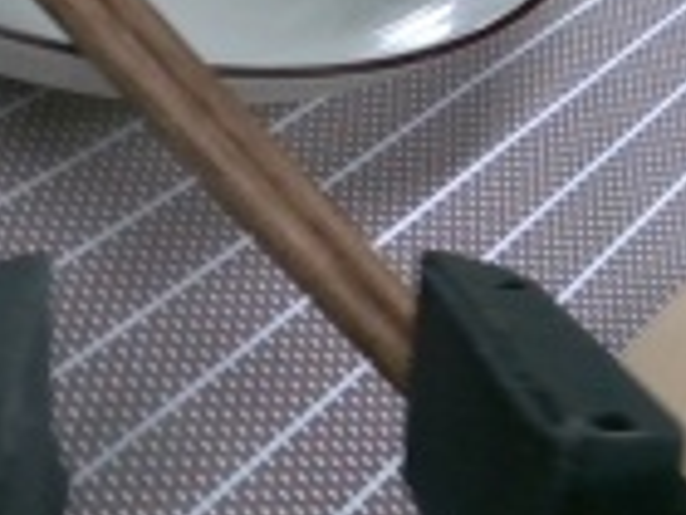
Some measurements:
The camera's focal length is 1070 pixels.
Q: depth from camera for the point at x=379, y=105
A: approximately 7.5 inches
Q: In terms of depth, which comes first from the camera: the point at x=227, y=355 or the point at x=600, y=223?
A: the point at x=227, y=355
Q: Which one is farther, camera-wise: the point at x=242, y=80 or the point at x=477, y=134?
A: the point at x=477, y=134
